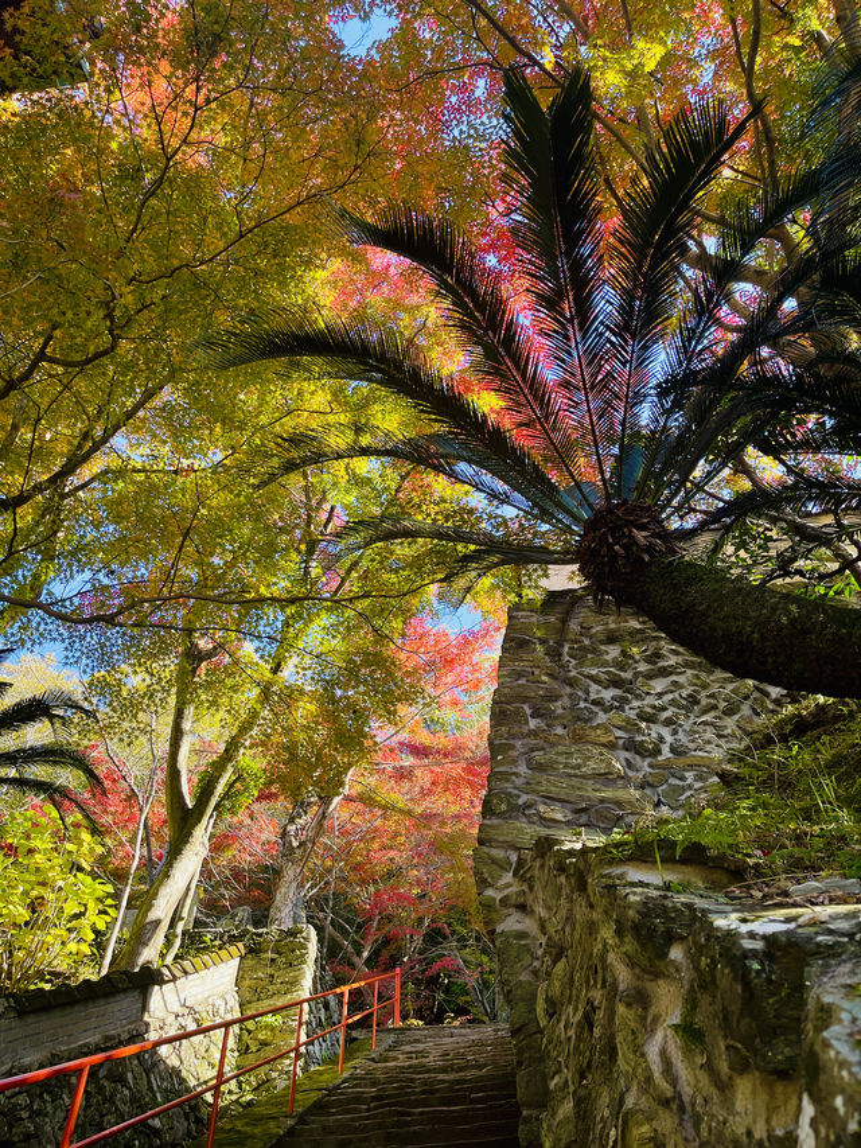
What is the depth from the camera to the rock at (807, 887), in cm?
164.4
